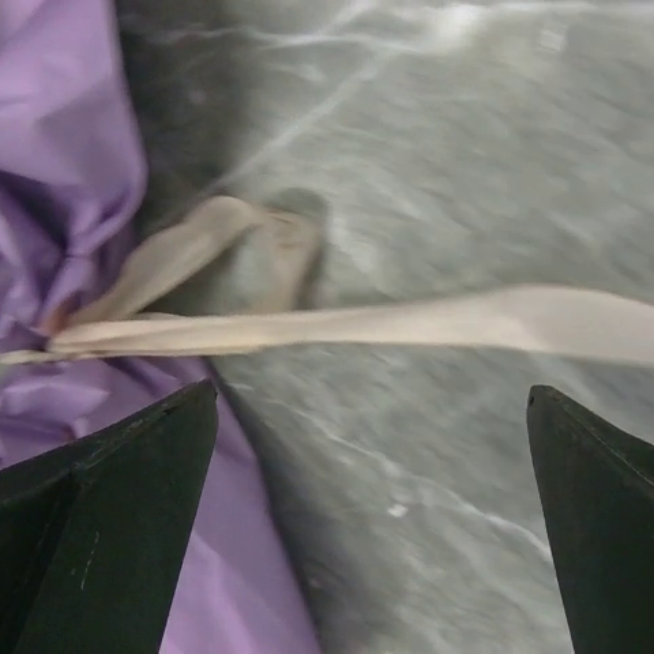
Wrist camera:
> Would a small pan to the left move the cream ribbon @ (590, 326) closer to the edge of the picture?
yes
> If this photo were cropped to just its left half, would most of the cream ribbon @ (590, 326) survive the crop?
no
